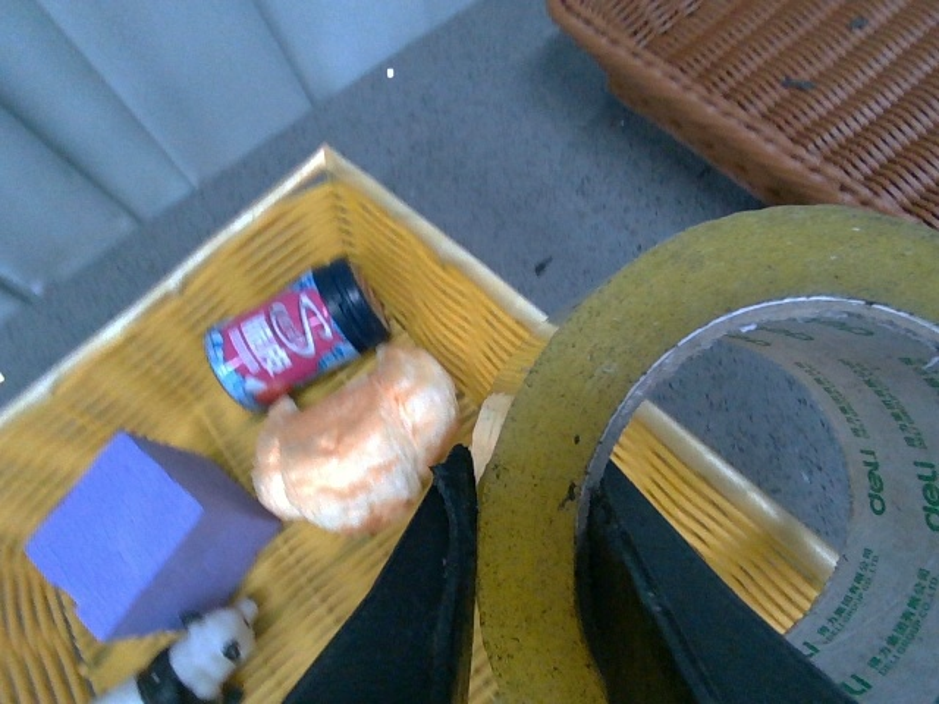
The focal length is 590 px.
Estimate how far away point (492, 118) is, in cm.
36.7
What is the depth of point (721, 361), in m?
0.27
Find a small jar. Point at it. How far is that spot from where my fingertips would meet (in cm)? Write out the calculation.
Where the fingertips would meet: at (528, 467), depth ≈ 10.2 cm
Small jar: at (320, 323), depth ≈ 26.1 cm
Ahead = object depth - fingertip depth = 26.1 - 10.2 = 15.9 cm
Right of the fingertips ≈ -7.6 cm
Down from the fingertips ≈ -3.5 cm
Straight-line distance = √(ahead² + right² + down²) = √(15.9² + (-7.6)² + (-3.5)²) = 18.0 cm
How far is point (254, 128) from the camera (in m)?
0.39
